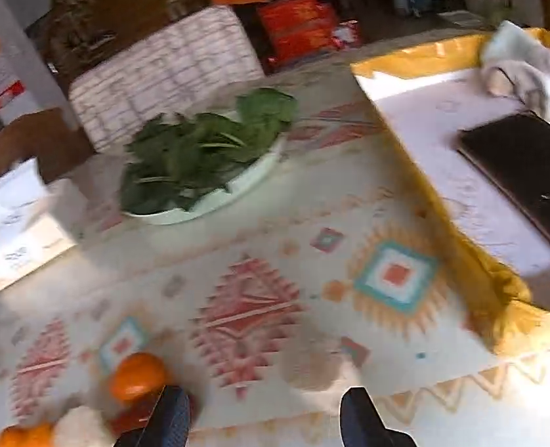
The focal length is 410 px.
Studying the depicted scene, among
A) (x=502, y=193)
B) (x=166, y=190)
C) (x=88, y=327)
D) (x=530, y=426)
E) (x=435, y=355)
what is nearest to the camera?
(x=530, y=426)

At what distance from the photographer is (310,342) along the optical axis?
0.206m

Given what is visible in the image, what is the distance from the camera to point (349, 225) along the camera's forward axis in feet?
0.872

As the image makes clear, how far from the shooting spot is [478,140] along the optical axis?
26.4 centimetres

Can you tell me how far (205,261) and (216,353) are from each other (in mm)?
87

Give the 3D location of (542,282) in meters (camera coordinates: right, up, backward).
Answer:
(0.138, -0.024, -0.174)

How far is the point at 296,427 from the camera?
170 mm

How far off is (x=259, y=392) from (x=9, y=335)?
0.973ft

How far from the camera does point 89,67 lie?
10.772ft

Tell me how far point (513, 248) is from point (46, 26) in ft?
12.669

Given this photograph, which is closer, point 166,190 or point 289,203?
point 289,203

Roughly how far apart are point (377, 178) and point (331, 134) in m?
0.096

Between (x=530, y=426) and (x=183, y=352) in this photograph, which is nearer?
(x=530, y=426)

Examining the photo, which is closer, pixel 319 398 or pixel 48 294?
pixel 319 398

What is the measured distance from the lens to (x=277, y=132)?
34.4cm

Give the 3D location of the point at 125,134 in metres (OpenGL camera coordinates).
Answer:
(-0.336, 0.212, -0.861)

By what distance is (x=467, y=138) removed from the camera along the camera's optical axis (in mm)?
270

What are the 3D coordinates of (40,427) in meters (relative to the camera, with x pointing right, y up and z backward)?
(-0.139, -0.114, -0.184)

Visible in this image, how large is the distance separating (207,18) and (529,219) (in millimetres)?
782

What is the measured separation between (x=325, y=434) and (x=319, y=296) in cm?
8.4

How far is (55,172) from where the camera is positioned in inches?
34.36

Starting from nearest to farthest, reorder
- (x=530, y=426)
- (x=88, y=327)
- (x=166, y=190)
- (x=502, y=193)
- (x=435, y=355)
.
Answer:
(x=530, y=426) < (x=435, y=355) < (x=502, y=193) < (x=88, y=327) < (x=166, y=190)

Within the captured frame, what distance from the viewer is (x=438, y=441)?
14.1 centimetres
